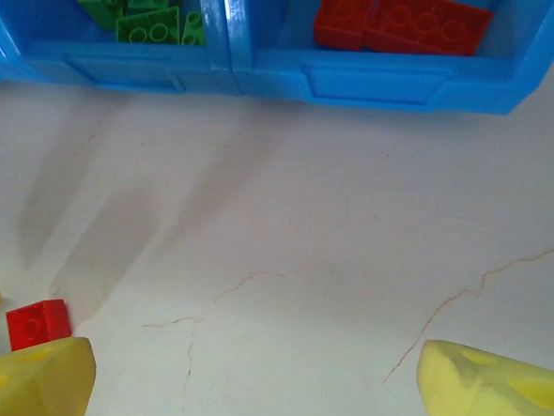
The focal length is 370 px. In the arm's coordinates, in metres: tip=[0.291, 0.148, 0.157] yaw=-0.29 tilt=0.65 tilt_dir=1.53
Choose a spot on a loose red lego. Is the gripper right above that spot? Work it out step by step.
Loose red lego: at (38, 324)
Going straight down, the gripper lands at: (298, 314)
Error right in the picture ≈ -0.171 m
Error up in the picture ≈ -0.009 m
Picture right, in the arm's axes = (cos(yaw), sin(yaw)) = (cos(-0.29), sin(-0.29)) = (0.958, -0.286)
Picture up, in the arm's axes = (-sin(yaw), cos(yaw)) = (0.286, 0.958)
Move = error right · picture right + error up · picture up = -0.171 · (0.958, -0.286) + (-0.009) · (0.286, 0.958) = (-0.166, 0.040) m
Goal = tip + move = (0.291, 0.148) + (-0.166, 0.040) = (0.125, 0.188) m
Length of the move = √((-0.166)² + 0.040²) = 0.171 m
Lined up (within 0.02 m)? 0.171 ≥ 0.02, so no
